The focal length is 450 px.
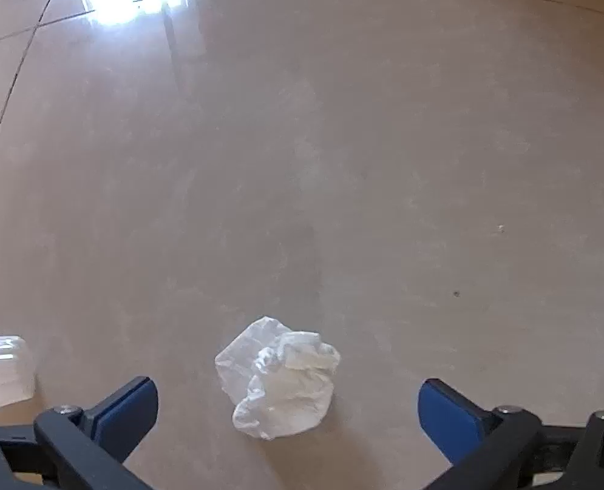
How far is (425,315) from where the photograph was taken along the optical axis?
0.196m

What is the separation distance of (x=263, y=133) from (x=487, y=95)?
151mm

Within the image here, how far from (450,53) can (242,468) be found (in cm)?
29.2

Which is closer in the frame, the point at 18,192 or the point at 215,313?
the point at 215,313

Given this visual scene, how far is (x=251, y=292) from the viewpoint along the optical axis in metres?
0.201

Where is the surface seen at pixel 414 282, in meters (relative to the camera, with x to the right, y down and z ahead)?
(0.051, 0.017, 0.204)

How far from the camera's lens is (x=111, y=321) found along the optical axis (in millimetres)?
193

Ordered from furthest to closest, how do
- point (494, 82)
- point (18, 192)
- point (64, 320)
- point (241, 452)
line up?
1. point (494, 82)
2. point (18, 192)
3. point (64, 320)
4. point (241, 452)

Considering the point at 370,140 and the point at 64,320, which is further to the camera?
the point at 370,140

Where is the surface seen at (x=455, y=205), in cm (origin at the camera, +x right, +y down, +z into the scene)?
(7.9, -2.1, 22.7)

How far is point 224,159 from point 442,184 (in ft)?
0.383

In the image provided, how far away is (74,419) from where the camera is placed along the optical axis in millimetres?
89

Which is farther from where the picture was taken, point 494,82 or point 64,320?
point 494,82

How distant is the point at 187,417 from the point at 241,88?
0.633 feet

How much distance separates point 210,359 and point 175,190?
9.2 centimetres

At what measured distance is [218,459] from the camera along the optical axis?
6.46 inches

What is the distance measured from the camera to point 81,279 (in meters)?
0.203

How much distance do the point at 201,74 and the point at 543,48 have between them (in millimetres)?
269

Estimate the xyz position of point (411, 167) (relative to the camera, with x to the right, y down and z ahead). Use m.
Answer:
(0.059, -0.042, 0.239)

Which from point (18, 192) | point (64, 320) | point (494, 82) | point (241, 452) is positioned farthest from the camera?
point (494, 82)

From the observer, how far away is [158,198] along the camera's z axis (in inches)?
8.92

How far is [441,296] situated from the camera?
20.1cm

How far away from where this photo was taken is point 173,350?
0.612 feet
